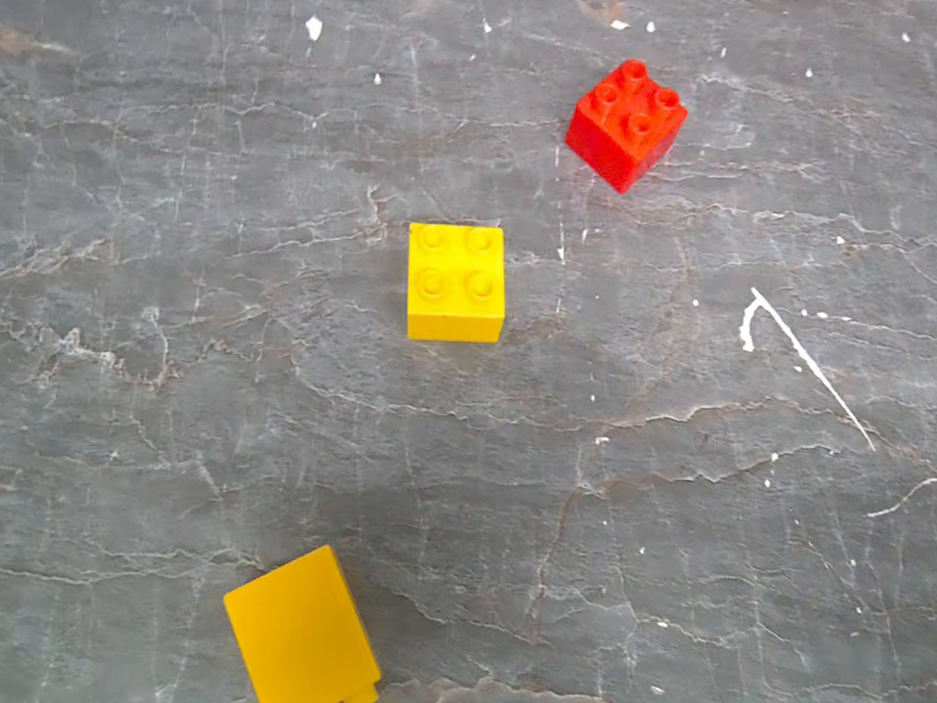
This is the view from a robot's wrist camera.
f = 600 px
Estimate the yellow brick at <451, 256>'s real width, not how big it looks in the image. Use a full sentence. The physical width of the yellow brick at <451, 256> comes out to 3.1 cm.
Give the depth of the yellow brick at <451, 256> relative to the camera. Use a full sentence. The yellow brick at <451, 256> appears at a camera distance of 20.0 cm.
